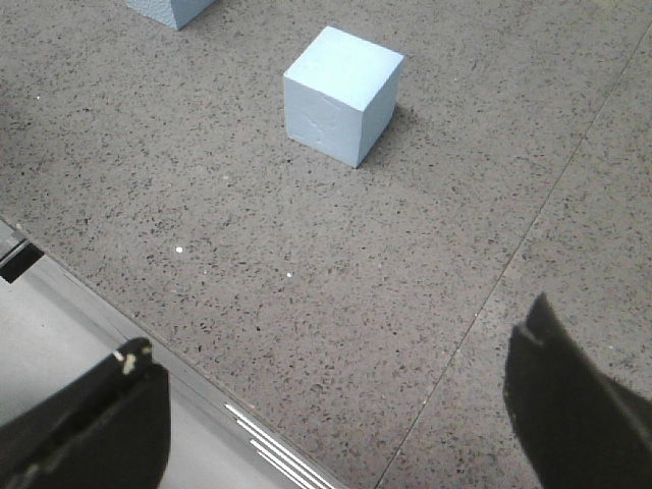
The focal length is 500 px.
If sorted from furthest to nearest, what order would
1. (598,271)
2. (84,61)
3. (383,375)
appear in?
(84,61), (598,271), (383,375)

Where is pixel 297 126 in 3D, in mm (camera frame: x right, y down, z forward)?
(-18, -76, 360)

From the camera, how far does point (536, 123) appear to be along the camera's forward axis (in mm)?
388

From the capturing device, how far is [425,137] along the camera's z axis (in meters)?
0.38

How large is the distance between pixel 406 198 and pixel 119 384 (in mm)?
279

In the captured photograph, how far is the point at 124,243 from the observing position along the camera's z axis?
0.33 meters

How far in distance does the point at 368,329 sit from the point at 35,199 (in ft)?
0.79

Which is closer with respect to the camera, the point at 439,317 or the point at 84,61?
the point at 439,317

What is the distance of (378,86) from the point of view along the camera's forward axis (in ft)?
1.06

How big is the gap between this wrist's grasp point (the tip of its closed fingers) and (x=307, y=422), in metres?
0.17

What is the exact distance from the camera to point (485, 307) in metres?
0.31

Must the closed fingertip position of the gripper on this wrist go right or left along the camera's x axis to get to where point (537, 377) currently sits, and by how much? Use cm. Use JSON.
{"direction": "right", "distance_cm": 3.9}

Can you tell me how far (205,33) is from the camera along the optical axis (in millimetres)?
434

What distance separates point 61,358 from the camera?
1065mm

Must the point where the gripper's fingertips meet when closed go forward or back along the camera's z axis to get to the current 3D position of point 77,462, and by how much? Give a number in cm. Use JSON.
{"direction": "back", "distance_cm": 3.6}

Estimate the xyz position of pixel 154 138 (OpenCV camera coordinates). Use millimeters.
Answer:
(-124, -70, 373)

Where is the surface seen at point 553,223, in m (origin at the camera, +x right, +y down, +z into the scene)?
(0.156, -0.006, 0.341)

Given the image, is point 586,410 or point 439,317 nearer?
point 586,410

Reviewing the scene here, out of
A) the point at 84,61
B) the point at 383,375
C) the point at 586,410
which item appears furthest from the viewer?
the point at 84,61

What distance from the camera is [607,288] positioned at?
0.32 m

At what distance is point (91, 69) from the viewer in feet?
1.34

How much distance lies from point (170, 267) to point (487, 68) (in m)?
0.30

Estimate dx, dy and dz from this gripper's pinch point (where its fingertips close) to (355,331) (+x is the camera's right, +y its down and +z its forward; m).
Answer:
(0.016, 0.027, 0.183)

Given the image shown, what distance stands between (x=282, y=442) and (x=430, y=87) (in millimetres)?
288

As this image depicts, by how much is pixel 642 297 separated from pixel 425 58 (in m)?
0.24

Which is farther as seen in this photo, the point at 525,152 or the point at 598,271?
the point at 525,152

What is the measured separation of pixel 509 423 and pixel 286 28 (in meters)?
0.35
